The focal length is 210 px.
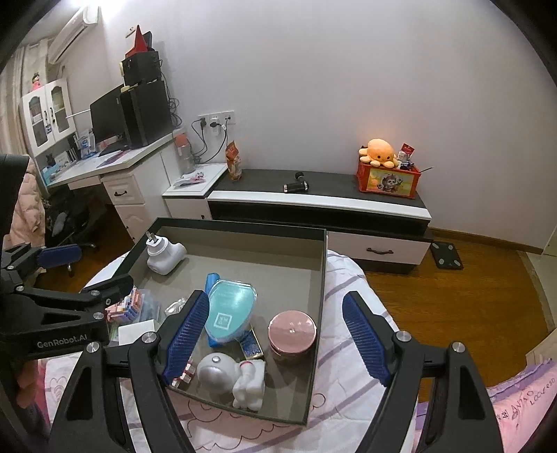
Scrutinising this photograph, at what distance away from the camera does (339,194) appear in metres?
1.02

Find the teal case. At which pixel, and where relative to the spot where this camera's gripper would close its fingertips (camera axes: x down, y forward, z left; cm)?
(230, 312), offset (3.7, 7.3, 4.5)

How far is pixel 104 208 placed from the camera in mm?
1916

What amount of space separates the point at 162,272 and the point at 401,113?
1280mm

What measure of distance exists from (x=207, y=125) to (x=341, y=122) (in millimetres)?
795

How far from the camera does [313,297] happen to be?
0.26m

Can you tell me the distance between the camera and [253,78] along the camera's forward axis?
0.93 meters

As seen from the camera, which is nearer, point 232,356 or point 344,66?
point 232,356

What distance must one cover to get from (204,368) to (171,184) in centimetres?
124.9

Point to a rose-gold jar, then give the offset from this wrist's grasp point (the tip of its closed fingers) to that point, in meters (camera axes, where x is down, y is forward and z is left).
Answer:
[292, 331], offset (0.047, 0.051, -0.015)

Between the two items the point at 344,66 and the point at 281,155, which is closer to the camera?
the point at 344,66

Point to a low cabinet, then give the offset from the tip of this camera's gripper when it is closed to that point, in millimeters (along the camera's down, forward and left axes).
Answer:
(313, 199), offset (-225, 873, -186)

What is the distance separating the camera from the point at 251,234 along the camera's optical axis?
309mm

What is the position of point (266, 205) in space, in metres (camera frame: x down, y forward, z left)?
(-0.161, 1.022, 0.040)

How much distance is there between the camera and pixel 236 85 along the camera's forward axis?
3.175 ft

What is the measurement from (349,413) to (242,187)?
3.593 feet

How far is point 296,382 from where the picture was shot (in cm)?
18.5

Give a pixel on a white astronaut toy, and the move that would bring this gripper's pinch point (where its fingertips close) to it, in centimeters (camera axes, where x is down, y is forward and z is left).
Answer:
[230,375], offset (8.1, 2.6, 3.9)

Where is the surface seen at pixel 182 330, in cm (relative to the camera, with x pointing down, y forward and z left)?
(3.9, 8.0, 3.9)

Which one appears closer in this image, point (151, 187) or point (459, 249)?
point (151, 187)

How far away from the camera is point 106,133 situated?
3.573 feet
